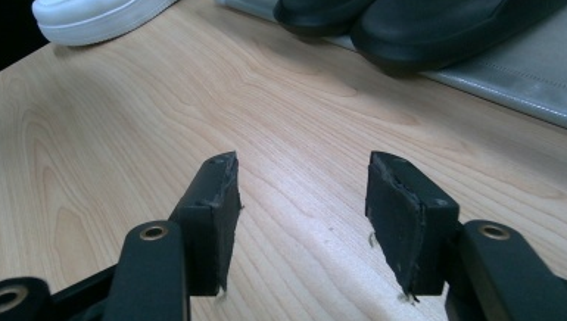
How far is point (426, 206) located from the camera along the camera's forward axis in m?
0.071

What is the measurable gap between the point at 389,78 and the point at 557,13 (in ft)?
0.421

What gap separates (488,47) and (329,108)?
0.363 ft

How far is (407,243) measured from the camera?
0.079 metres

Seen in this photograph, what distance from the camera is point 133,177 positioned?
0.797ft

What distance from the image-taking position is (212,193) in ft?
0.254

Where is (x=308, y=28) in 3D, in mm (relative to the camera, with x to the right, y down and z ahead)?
(20, -106, 258)

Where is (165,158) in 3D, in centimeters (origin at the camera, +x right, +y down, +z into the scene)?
(-9.2, -0.2, 24.7)

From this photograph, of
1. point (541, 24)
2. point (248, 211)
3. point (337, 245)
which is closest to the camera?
point (337, 245)

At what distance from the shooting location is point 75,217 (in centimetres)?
23.2

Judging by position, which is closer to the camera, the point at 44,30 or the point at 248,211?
the point at 248,211

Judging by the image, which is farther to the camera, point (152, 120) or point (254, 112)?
point (152, 120)

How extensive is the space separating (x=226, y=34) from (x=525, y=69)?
265mm

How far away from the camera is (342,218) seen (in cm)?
18.4

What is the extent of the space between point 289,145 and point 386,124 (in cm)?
6.7

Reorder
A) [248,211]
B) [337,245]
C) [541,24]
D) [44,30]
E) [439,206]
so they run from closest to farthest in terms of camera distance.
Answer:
[439,206] → [337,245] → [248,211] → [541,24] → [44,30]

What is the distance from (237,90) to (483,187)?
0.195m

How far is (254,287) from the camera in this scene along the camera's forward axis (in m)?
0.171

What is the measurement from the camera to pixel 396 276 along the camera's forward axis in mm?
85

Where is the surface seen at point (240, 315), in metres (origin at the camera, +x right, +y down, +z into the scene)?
(-0.022, 0.080, 0.164)

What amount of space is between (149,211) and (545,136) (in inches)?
9.88

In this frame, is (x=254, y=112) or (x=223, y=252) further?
(x=254, y=112)

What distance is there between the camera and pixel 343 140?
21.7 centimetres
